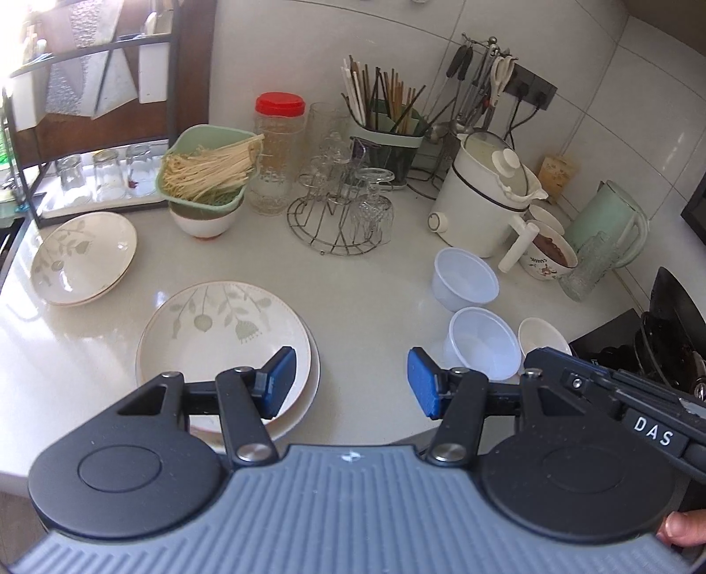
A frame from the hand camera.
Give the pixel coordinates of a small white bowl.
column 543, row 337
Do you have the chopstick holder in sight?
Yep
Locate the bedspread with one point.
I can't find the bedspread in this picture.
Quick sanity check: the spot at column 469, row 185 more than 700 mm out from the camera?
Nope
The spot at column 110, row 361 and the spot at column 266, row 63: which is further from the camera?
Farther: the spot at column 266, row 63
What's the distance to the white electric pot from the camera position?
537 mm.
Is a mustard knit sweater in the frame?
Nope
